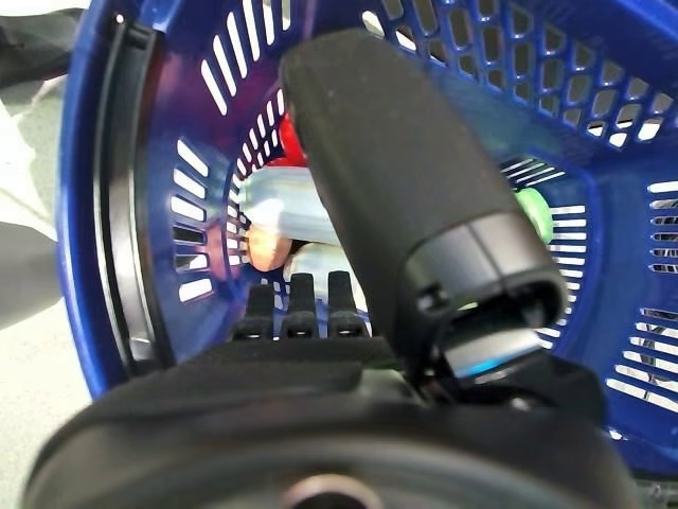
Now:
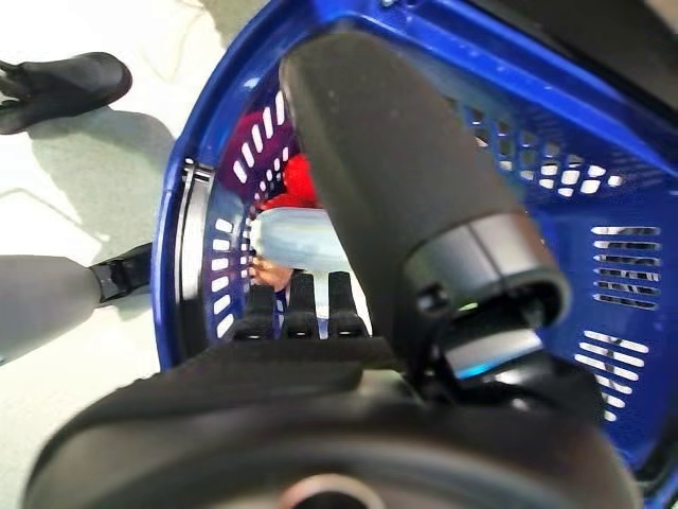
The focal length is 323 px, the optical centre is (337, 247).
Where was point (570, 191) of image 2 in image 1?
[623, 137]
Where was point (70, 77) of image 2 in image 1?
[40, 31]
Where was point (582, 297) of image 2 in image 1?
[632, 268]
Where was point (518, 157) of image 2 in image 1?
[565, 89]
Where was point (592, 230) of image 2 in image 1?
[649, 188]
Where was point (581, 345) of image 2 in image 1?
[637, 325]
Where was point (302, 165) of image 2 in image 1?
hidden
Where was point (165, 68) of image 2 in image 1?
hidden
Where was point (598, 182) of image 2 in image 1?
[659, 123]
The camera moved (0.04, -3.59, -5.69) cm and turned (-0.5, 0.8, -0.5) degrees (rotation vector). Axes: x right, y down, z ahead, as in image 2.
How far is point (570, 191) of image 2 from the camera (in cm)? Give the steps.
Same point in image 1: (623, 137)
Lens distortion: small
Without the rotation = (623, 137) rotated by (0.5, -0.8, 0.5) degrees = (617, 138)
Shift in y = 138 - 191 = -53 px
Pixels from centre = 138 - 247 = -109 px
Depth = (focal length * move down - pixels from centre * move ahead) / shift = (323 * (-3.59) - (-109) * (-5.69)) / (-53) = (-1159.57 - 620.21) / (-53) = -1779.78 / (-53) = 33.6 cm
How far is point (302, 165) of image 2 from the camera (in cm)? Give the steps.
Same point in image 1: hidden, so can't triangulate
Depth ≈ 36.5 cm
